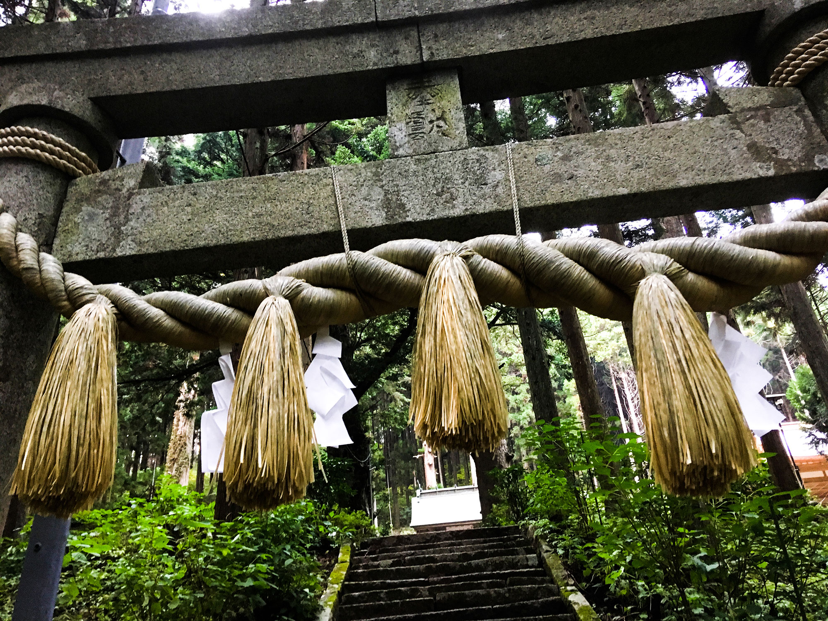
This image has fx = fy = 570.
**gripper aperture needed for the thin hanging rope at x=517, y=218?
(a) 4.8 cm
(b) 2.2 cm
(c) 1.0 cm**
(c) 1.0 cm

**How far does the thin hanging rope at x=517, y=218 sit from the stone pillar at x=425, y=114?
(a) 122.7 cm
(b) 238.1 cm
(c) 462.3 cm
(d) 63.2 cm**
(d) 63.2 cm

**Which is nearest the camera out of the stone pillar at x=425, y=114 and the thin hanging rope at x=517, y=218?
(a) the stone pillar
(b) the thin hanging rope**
(b) the thin hanging rope

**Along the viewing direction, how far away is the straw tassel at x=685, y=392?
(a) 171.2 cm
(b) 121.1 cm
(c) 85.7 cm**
(b) 121.1 cm

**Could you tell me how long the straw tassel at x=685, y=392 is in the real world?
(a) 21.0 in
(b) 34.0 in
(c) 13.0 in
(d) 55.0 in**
(a) 21.0 in

